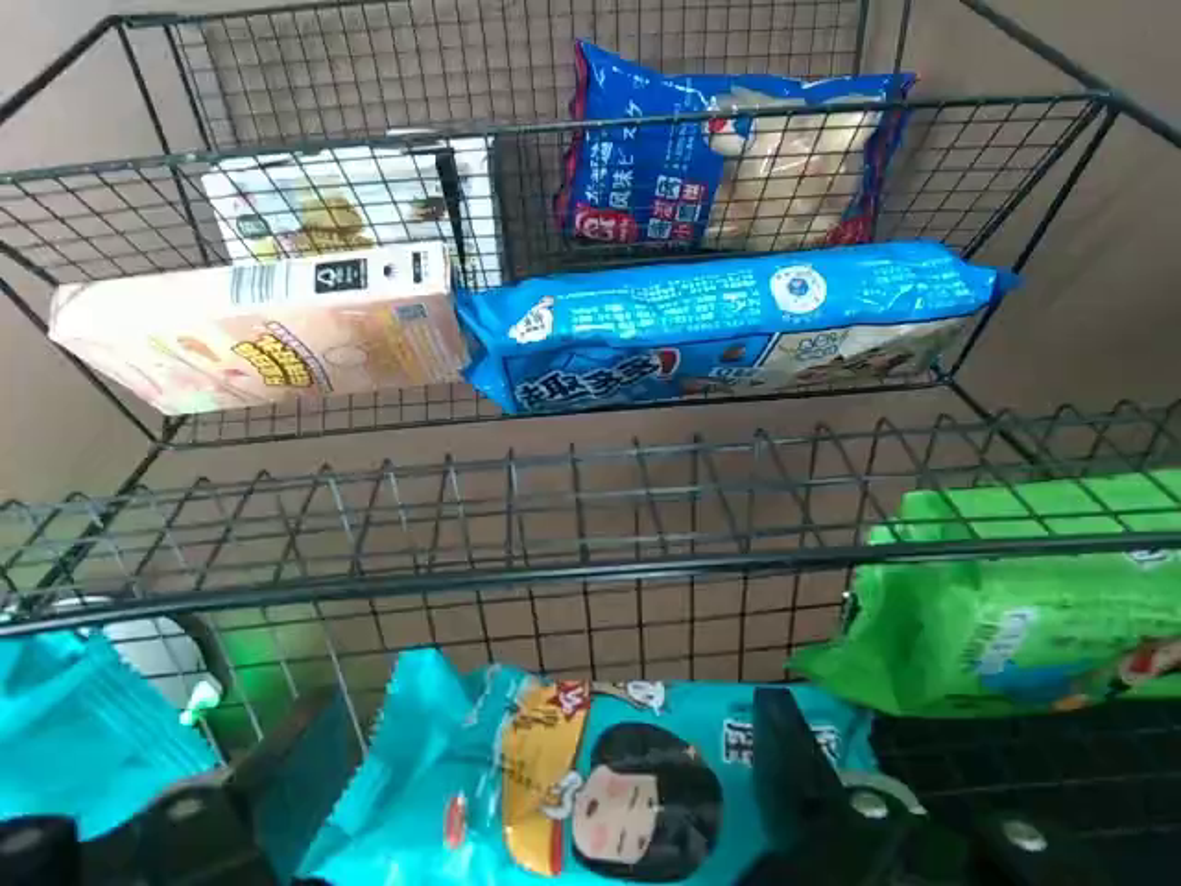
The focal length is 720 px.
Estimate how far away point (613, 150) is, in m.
0.393
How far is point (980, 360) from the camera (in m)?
0.546
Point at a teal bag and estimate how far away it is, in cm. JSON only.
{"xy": [502, 776], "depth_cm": 14.7}
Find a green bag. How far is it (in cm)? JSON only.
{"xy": [1010, 635], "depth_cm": 12.7}
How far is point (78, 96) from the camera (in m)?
0.412
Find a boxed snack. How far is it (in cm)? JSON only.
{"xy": [235, 336], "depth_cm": 28.8}
